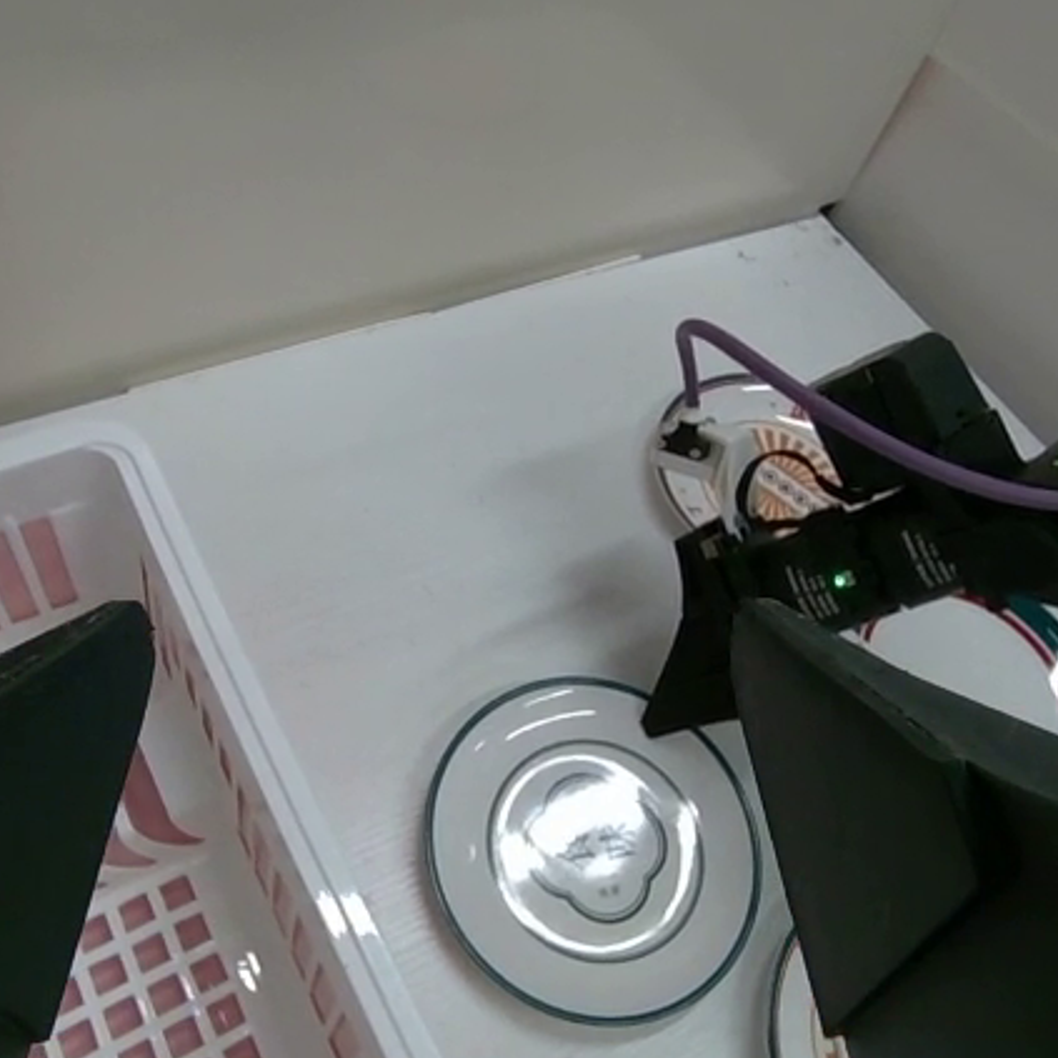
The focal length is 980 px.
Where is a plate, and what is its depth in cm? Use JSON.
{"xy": [591, 849], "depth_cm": 52.1}
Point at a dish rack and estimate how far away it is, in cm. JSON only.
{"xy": [233, 976], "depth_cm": 44.6}
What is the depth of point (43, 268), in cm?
55.3
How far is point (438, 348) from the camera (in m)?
0.71
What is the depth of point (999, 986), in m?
0.07
